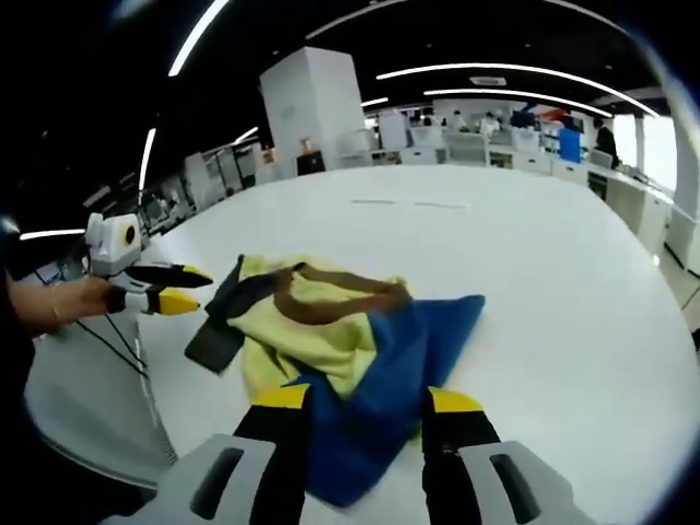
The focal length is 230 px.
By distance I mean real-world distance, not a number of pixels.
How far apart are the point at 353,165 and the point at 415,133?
99.4 centimetres

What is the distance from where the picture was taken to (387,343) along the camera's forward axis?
0.506ft

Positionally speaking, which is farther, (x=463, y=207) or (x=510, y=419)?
(x=463, y=207)

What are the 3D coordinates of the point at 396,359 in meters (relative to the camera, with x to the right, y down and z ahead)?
(0.022, 0.050, 0.144)

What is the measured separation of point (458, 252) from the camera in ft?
0.94

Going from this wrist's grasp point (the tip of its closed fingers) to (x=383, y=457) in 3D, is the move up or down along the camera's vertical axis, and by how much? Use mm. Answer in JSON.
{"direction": "down", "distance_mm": 50}

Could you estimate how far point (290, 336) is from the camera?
0.18 meters

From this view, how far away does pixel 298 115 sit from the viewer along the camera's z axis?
2.44 metres

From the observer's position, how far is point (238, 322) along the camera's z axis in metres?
0.22

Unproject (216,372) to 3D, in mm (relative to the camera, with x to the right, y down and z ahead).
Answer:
(-149, 92, 188)

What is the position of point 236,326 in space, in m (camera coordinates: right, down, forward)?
(-0.136, 0.048, 0.220)

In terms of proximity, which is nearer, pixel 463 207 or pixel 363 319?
pixel 363 319

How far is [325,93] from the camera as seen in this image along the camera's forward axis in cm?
227.2

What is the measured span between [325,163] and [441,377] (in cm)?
305.5

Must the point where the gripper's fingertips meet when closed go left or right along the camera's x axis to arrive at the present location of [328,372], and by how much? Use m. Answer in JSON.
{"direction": "left", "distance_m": 0.036}

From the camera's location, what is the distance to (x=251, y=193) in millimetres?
1414

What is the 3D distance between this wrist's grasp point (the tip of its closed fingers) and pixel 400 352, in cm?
2.7

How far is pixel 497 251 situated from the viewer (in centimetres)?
27.3

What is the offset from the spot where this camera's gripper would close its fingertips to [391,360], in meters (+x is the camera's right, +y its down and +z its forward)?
(0.007, -0.005, 0.016)

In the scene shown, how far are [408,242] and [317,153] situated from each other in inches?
110.91

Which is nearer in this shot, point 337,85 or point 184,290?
point 184,290

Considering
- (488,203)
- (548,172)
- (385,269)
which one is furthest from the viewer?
(548,172)

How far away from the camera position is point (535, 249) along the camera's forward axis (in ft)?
0.85

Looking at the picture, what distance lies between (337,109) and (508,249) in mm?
3269

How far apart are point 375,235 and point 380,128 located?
2.40 m

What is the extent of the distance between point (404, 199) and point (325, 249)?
262 mm

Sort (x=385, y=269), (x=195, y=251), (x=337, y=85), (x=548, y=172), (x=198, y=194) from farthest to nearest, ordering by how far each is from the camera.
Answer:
1. (x=198, y=194)
2. (x=337, y=85)
3. (x=548, y=172)
4. (x=195, y=251)
5. (x=385, y=269)
